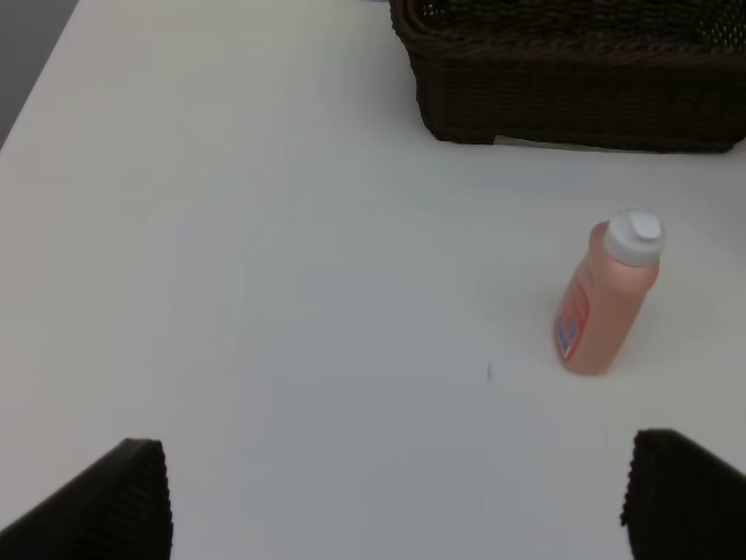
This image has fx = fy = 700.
If this photo were printed on thin paper, held up to a light and viewed from the back, on which side would the pink bottle at [606, 296] be: left or right? Answer in JSON.
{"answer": "left"}

Suppose a robot drags the dark basket at [572, 81] a little to the right. Relative to the image, is that away from the centre or toward the centre? Answer in JSON.
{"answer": "away from the centre"}

Suppose you trimmed away the right half of the picture. Would most of the dark basket at [572, 81] remain? Answer in JSON.
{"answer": "no"}

If the gripper is at the image centre, which way, left or right, must it move in the image to reach the pink bottle at [606, 296]? Answer in JSON.
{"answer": "right"}

